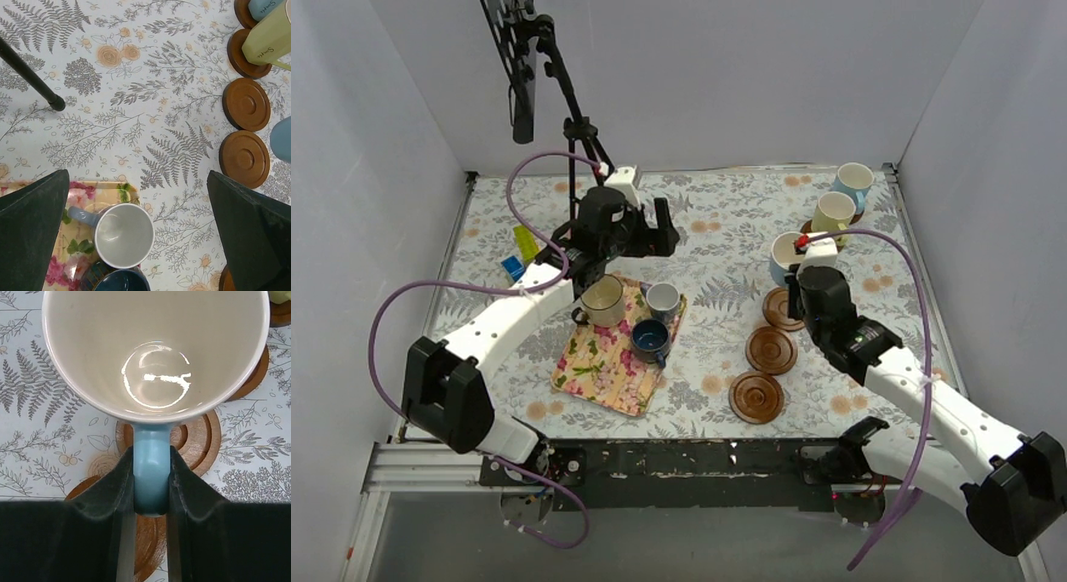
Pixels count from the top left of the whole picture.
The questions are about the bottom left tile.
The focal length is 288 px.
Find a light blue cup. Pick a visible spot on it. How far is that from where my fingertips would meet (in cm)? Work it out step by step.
Where the fingertips would meet: at (152, 452), depth ≈ 14.9 cm
Light blue cup: at (155, 325), depth ≈ 15.3 cm
Ahead = object depth − fingertip depth = 15.3 − 14.9 = 0.4 cm
Right of the fingertips ≈ 0.1 cm
Down from the fingertips ≈ -6.7 cm
Total distance = √(ahead² + right² + down²) = √(0.4² + 0.1² + (-6.7)²) = 6.7 cm
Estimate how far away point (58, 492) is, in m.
0.289
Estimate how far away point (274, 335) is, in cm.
34.4
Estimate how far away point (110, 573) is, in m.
0.062
